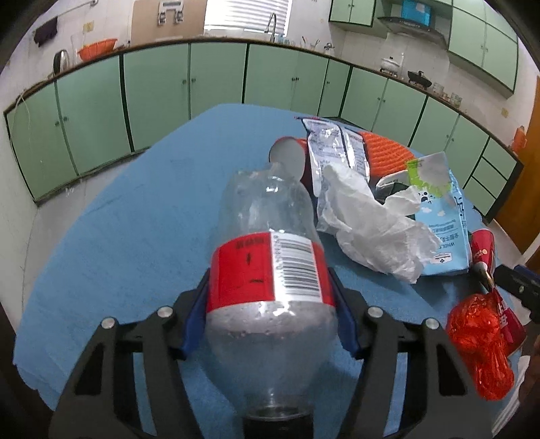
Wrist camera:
Distance of the spot at (217,143) from the lens, in cm? Digits only.

27.7

So how far away from us is the spot at (200,236) in this picture, in cm? Digits only.

15.8

What is the distance between the spot at (399,335) and the spot at (217,143), measured point to point, in cm? Digits only.

29.7

Judging from the image, how far is the spot at (328,92) from the spot at (163,121), in cm? Digits only.

168.7

Need depth of the spot at (163,121) from the camera. (Unit: cm) Digits only.

113.2

